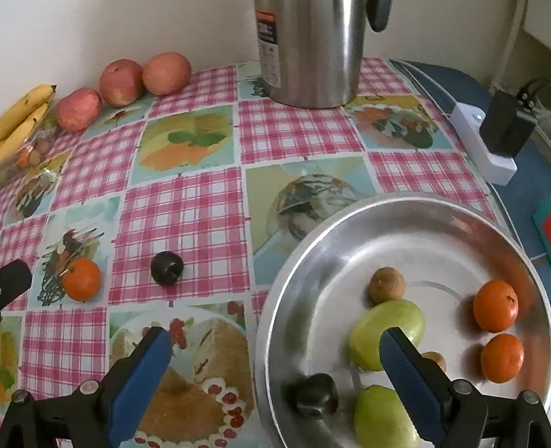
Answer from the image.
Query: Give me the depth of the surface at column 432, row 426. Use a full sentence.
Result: The surface at column 432, row 426 lies at roughly 2.2 inches from the camera.
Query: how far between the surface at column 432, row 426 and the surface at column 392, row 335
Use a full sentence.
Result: The direct distance between the surface at column 432, row 426 and the surface at column 392, row 335 works out to 1.7 inches.
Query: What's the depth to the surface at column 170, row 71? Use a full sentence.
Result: From the lens, the surface at column 170, row 71 is about 12.9 inches away.
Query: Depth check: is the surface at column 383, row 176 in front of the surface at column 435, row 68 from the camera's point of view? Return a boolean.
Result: true
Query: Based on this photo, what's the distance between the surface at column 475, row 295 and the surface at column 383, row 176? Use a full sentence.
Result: The real-world distance between the surface at column 475, row 295 and the surface at column 383, row 176 is approximately 5.4 inches.
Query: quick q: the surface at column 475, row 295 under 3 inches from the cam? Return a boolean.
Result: false
